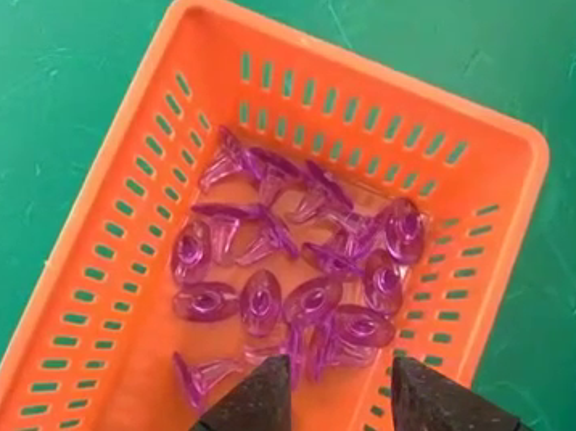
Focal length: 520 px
Prompt: What lateral and vertical jog brings the TCP onto the line toward the orange tray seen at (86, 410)? In cm, please. Count right and up as positive.
Response: -8.1, -4.4

